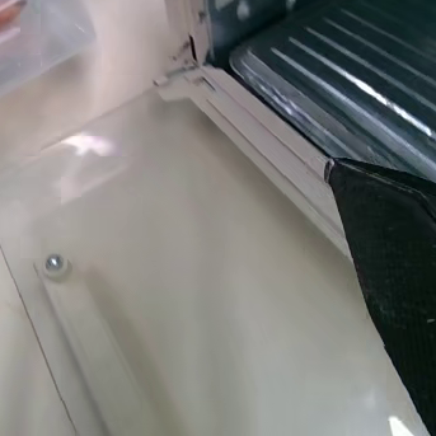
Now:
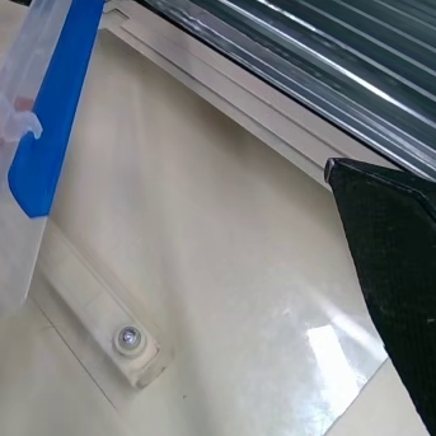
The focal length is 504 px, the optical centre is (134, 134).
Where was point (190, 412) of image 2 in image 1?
out of view
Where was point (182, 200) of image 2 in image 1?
[246, 305]
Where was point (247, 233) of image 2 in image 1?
[316, 362]
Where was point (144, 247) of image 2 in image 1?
[196, 354]
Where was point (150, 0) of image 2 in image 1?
[241, 72]
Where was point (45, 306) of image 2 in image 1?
[79, 401]
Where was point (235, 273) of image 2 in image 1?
[296, 411]
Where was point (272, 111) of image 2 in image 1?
hidden
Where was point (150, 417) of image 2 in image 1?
out of view
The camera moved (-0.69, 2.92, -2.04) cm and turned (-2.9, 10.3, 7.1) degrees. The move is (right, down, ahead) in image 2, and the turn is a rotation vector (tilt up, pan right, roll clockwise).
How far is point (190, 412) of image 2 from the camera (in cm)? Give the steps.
In image 1: out of view, so can't triangulate
Estimated depth ~ 20.3 cm
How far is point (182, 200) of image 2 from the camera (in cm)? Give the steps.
In image 1: (246, 305)
Lens distortion: small
With the camera's turn undone = (246, 305) rotated by (2.9, -10.3, -7.1) degrees = (171, 264)
Disparity in y = 264 - 200 = 64 px
Pixels from centre = 264 - 134 = 130 px
Depth = (focal length * move down - pixels from centre * move ahead) / disparity = (504 * 2.92 - 130 * (-2.04)) / 64 = (1471.68 - (-265.2)) / 64 = 1736.88 / 64 = 27.1 cm
